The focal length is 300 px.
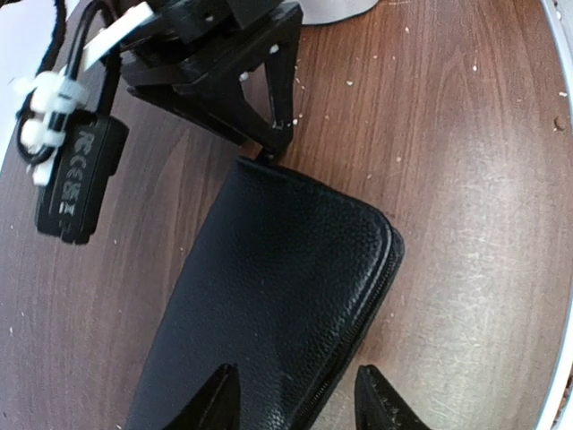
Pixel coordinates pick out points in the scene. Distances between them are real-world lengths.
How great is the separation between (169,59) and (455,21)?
19.8cm

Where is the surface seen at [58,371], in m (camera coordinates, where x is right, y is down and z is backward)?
(-0.241, 0.151, -0.218)

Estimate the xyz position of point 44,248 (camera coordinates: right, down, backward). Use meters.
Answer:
(-0.270, 0.027, -0.248)

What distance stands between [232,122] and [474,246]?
5.46 inches

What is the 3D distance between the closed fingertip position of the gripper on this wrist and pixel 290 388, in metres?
0.03

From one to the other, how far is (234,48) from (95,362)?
0.852ft

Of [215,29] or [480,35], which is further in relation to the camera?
[480,35]

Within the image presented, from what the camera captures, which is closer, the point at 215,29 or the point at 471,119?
the point at 215,29

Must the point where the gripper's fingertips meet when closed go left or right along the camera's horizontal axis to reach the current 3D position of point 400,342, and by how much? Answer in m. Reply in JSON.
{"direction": "right", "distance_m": 0.056}

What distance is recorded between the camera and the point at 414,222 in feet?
0.51

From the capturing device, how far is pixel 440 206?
15.1cm

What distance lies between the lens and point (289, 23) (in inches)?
4.47

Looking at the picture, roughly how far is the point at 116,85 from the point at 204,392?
11.9 cm

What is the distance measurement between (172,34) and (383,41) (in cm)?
15.3

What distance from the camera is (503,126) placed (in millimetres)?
146

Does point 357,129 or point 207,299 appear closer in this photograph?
point 207,299

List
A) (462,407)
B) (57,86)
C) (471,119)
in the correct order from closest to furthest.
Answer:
(57,86), (462,407), (471,119)

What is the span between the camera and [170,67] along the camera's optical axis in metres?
0.10

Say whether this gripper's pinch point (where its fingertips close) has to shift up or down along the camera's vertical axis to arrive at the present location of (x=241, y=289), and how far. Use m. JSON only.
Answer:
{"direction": "up", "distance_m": 0.022}

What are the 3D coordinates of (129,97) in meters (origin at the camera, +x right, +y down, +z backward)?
(-0.157, -0.121, -0.241)

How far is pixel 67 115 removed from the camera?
0.08 m

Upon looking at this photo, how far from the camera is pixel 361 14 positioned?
186 mm

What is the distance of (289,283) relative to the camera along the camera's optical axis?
127 millimetres

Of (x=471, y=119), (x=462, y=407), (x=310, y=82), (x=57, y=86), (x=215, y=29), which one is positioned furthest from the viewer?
(x=310, y=82)

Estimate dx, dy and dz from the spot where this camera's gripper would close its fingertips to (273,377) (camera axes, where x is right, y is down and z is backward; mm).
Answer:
(-10, 14, -26)

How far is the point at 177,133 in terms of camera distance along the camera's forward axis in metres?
0.21

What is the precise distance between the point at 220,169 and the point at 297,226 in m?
0.09
